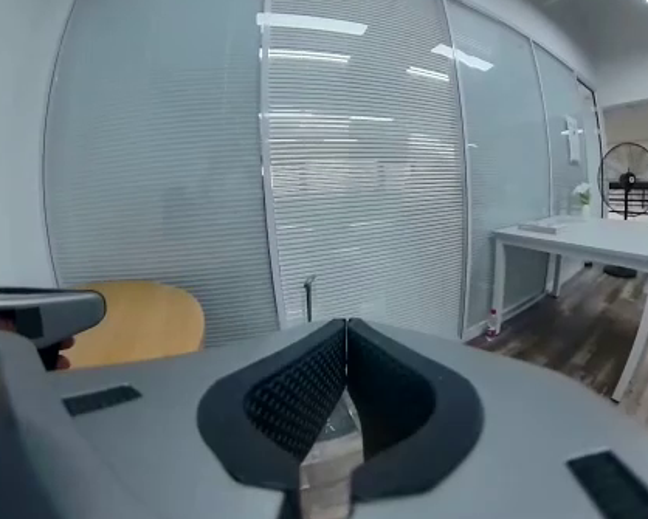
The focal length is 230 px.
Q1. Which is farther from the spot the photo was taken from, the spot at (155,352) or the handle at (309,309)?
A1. handle at (309,309)

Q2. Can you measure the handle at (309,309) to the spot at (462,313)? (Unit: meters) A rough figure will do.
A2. 1.01

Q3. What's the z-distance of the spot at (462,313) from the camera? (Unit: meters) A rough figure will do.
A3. 1.34

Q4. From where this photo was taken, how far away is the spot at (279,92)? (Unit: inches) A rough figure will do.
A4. 33

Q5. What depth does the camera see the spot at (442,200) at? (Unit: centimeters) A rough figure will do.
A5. 113

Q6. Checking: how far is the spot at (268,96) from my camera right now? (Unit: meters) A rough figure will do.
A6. 0.82

